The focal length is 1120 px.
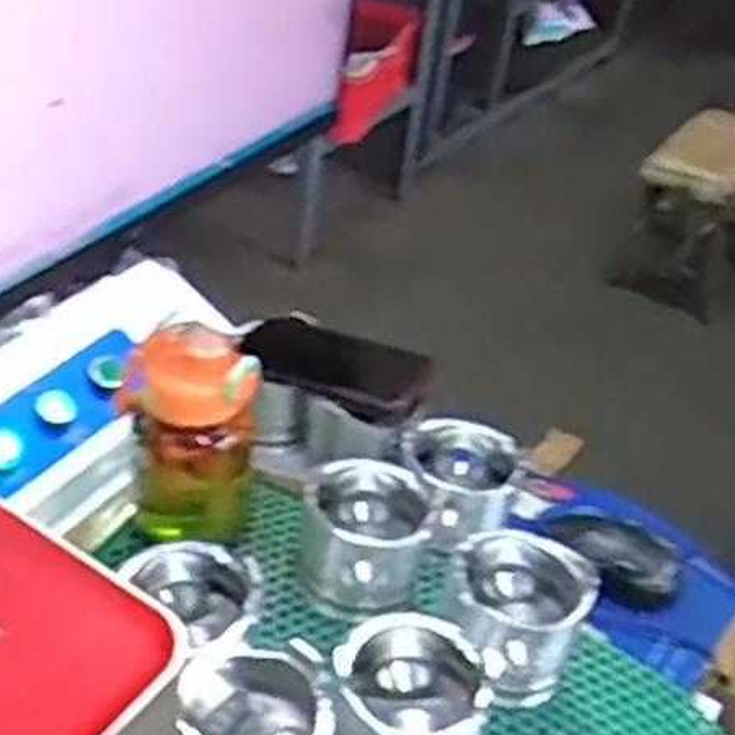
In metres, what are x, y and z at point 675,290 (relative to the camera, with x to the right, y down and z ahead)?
(0.751, -0.188, 2.797)

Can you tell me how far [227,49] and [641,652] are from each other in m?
0.525

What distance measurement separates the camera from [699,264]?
2.686m

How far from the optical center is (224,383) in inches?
29.55

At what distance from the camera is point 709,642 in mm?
871

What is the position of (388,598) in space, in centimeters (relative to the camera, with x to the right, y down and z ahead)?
(1.5, 16.6, 81.3)

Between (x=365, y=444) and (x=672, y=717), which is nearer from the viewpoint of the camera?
(x=672, y=717)

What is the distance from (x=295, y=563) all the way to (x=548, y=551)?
0.610 ft

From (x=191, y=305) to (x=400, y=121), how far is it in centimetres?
170.3

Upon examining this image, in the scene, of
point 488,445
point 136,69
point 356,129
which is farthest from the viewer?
point 356,129

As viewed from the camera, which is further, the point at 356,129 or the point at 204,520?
the point at 356,129

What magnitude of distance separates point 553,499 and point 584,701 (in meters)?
0.217

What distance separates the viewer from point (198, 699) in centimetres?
66.9

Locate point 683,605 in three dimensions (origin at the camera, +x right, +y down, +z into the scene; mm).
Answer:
(240, 181, 878)

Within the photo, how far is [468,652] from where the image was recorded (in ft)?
2.313

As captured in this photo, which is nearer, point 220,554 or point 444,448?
point 220,554

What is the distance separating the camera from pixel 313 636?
0.797m

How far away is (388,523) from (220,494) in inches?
5.11

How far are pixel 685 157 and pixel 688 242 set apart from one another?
0.306 metres

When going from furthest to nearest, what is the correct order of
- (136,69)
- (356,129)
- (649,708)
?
(356,129), (649,708), (136,69)

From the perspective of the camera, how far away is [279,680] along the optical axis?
0.686 m

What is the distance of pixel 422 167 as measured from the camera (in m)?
2.840

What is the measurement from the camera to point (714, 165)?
2.536 m
